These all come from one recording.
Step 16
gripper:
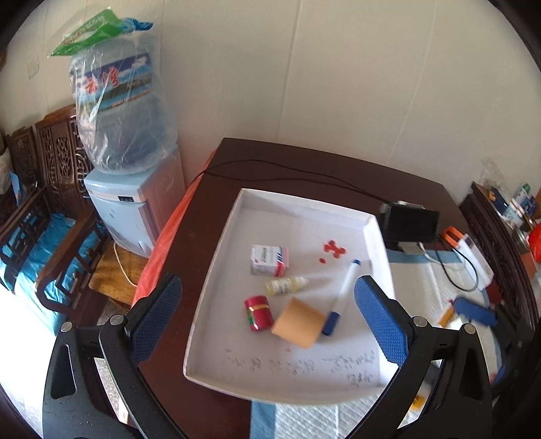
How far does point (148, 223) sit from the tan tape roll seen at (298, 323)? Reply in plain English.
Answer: The distance from the tan tape roll seen at (298, 323) to point (148, 223) is 50.8 cm.
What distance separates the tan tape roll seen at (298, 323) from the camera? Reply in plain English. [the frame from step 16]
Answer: Judging by eye, the tan tape roll seen at (298, 323) is 20.1 cm from the camera.
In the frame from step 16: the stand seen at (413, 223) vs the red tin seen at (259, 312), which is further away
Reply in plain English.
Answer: Depth comparison of the stand seen at (413, 223) and the red tin seen at (259, 312): the farther is the stand.
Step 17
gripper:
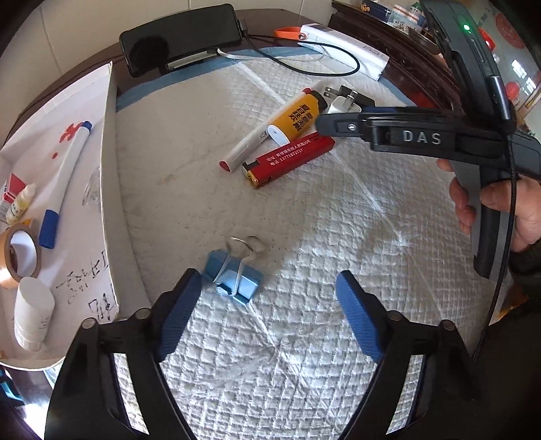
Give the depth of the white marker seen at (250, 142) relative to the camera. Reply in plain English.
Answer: The camera's distance to the white marker seen at (250, 142) comes out to 15.2 cm.
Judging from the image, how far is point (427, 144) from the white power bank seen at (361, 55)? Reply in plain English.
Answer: The segment joining point (427, 144) and the white power bank seen at (361, 55) has a length of 25.9 cm.
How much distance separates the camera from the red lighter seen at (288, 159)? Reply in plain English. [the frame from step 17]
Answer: The camera's distance to the red lighter seen at (288, 159) comes out to 14.4 cm.
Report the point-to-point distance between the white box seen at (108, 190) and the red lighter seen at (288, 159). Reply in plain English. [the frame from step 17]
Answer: The distance from the white box seen at (108, 190) to the red lighter seen at (288, 159) is 12.4 cm.
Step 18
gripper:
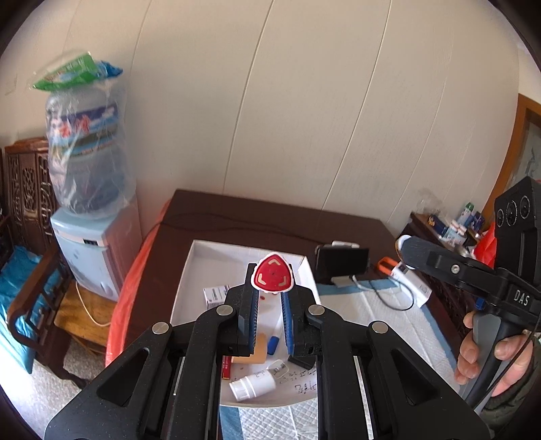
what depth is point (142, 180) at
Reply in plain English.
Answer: The z-distance from the camera to point (142, 180) is 63.7 cm.
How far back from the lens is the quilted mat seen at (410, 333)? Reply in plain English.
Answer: The estimated depth of the quilted mat seen at (410, 333) from the camera is 36.5 cm.
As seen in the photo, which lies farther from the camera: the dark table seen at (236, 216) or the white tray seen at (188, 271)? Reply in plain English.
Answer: Looking at the dark table seen at (236, 216) and the white tray seen at (188, 271), the one further back is the dark table.
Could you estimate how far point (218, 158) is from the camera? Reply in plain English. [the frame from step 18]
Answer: The range from the camera to point (218, 158) is 64.4 cm.
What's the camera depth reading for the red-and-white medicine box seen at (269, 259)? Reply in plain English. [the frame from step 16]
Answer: From the lens, the red-and-white medicine box seen at (269, 259) is about 27.1 cm away.
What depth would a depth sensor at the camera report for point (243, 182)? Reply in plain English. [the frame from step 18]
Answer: Point (243, 182) is at a depth of 70.6 cm.
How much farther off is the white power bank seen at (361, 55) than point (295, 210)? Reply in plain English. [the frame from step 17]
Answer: The camera's distance to the white power bank seen at (361, 55) is greater than its distance to point (295, 210) by 7.3 cm.
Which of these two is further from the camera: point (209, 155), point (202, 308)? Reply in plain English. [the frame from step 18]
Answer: Of point (209, 155) and point (202, 308), the more distant from the viewpoint is point (209, 155).
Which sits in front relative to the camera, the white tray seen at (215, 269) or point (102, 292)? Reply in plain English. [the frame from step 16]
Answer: When the white tray seen at (215, 269) and point (102, 292) are compared by distance to the camera, the closer is the white tray seen at (215, 269).
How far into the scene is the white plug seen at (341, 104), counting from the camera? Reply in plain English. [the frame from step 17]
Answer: The depth of the white plug seen at (341, 104) is 15.7 cm.
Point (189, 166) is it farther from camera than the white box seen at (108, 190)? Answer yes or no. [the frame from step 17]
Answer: yes
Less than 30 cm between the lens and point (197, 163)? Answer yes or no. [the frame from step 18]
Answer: no
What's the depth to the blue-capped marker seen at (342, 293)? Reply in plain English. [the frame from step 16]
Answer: Seen from the camera, the blue-capped marker seen at (342, 293) lies at a depth of 27.0 cm.
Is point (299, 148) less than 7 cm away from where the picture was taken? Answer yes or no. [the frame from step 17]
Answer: no
